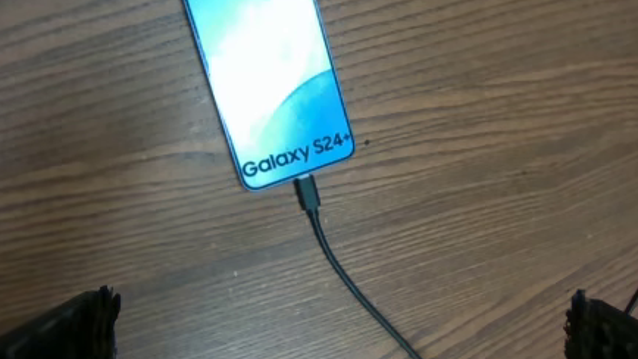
Report the depth value at point column 94, row 186.
Options: 56 mm | 271 mm | 95 mm | 160 mm
-> 271 mm
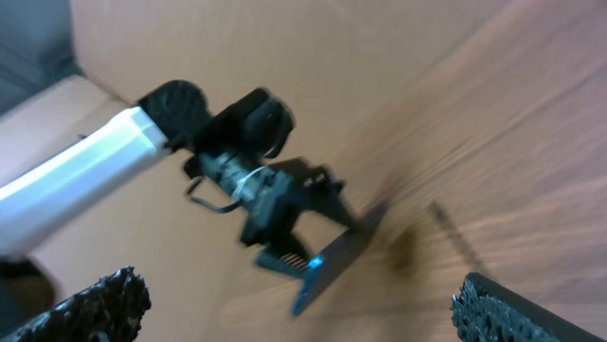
Report the depth value at point column 24, row 126.
Options: 650 mm | 1610 mm | 1023 mm | 413 mm
-> 1023 mm
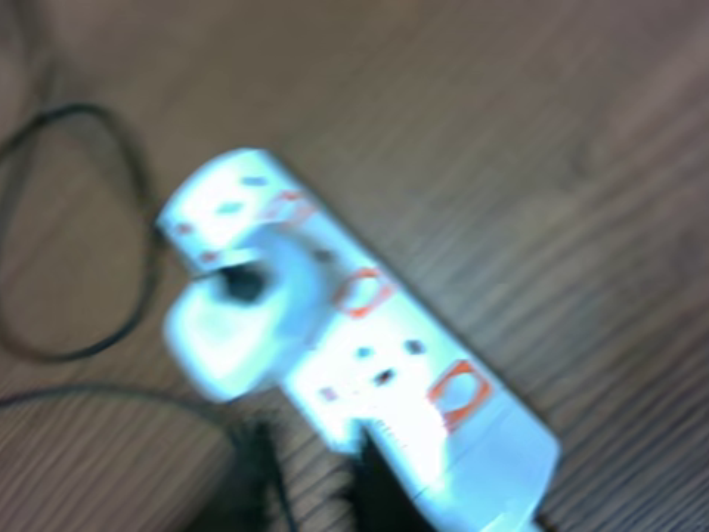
Report the depth value at point column 675, row 105.
Options: 197 mm | 431 mm
-> 197 mm
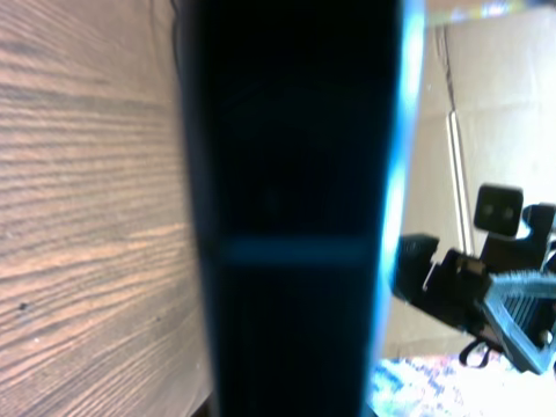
Report the depth value at point column 512, row 59.
Options: 881 mm | 1560 mm
-> 881 mm
